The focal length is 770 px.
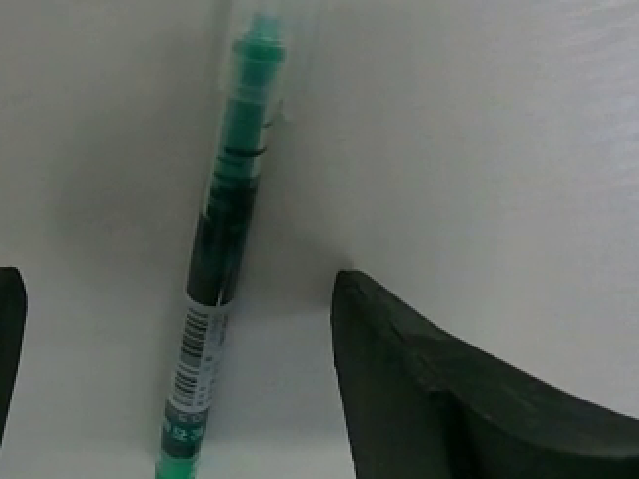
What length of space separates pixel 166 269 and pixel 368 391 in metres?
0.054

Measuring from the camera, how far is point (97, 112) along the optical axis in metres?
0.137

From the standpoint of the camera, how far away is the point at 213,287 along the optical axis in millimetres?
149

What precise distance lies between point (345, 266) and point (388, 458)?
0.163 ft

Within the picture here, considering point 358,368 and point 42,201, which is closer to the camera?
point 358,368

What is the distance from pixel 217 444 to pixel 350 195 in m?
0.074

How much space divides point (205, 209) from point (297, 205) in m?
0.017

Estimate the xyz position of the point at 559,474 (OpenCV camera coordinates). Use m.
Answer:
(0.017, 0.016, 0.058)

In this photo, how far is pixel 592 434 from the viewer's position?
0.074 metres

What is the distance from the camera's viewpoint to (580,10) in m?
0.123

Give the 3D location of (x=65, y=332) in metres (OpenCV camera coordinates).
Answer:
(-0.056, 0.021, 0.166)

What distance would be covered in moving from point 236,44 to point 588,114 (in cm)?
5.9

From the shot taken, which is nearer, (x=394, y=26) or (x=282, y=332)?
(x=394, y=26)

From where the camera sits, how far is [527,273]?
0.487ft

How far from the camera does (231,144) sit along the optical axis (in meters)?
0.134

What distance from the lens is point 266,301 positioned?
15.7 centimetres

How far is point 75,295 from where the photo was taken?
0.160 metres

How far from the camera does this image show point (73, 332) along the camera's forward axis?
16.6 centimetres

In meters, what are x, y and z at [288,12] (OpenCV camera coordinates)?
(-0.005, -0.037, 0.125)

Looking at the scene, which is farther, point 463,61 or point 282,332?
point 282,332

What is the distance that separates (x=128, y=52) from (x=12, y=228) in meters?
0.048
